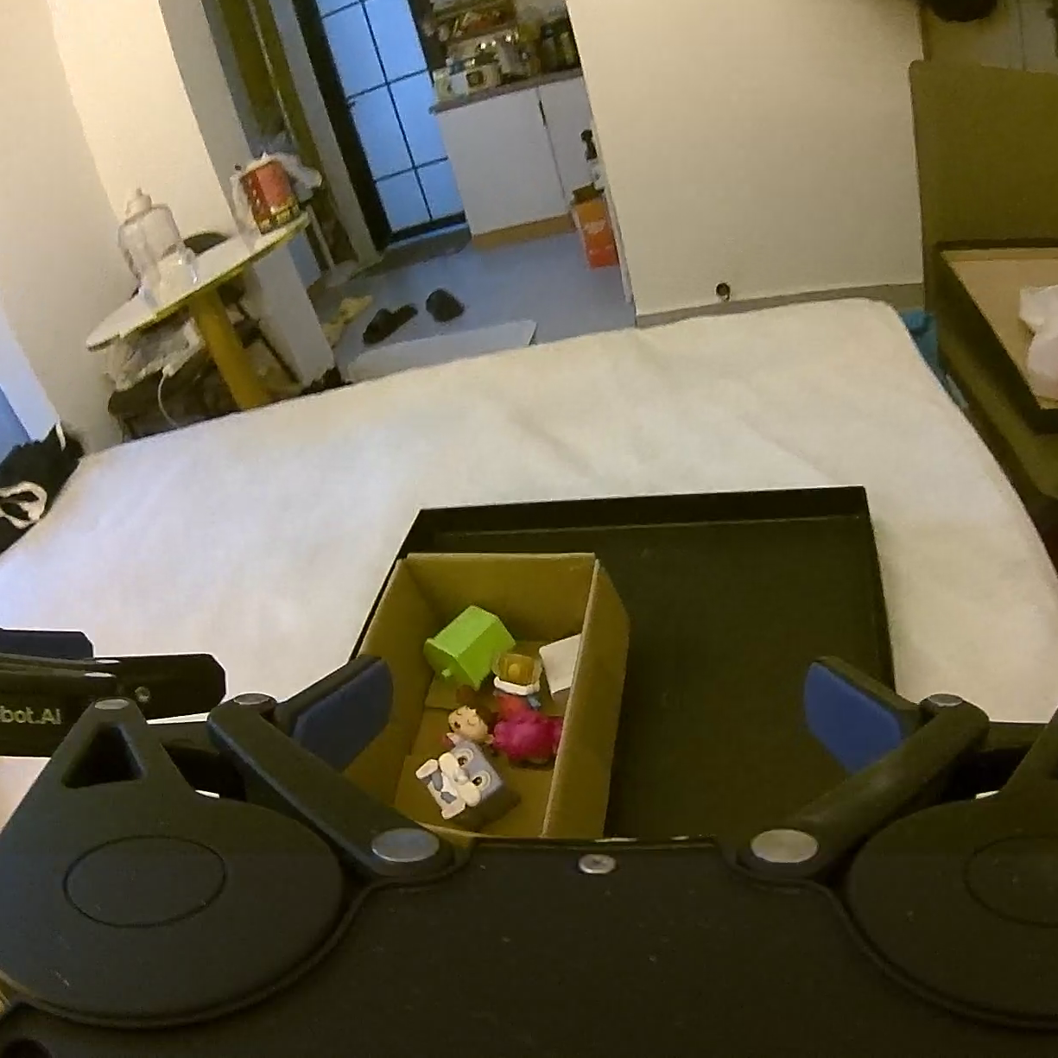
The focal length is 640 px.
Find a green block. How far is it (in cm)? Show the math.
Position in the image: (469, 644)
Edges: (446, 624), (494, 673)
Span in the image = sqrt((494 - 446)^2 + (673 - 624)^2) = 69 px
Physical span: about 5.1 cm
Distance from the camera = focal length * physical span / span in the image = 640 * 5.1 / 69 = 47.3 cm
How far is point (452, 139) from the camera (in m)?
2.613
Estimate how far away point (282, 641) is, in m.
0.572
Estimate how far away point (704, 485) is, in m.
0.611
